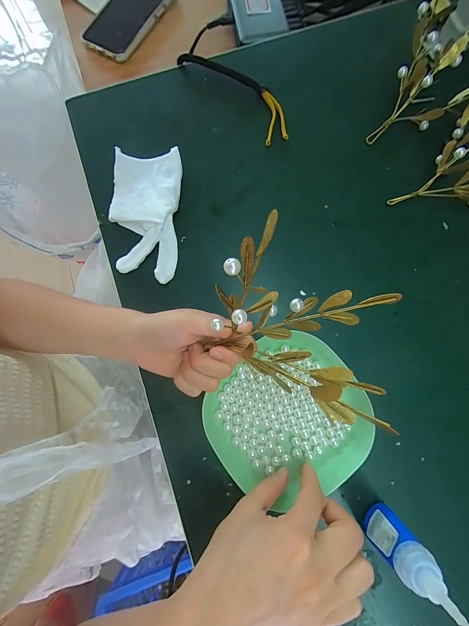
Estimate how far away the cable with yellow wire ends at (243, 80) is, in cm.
34.0
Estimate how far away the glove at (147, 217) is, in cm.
30.2
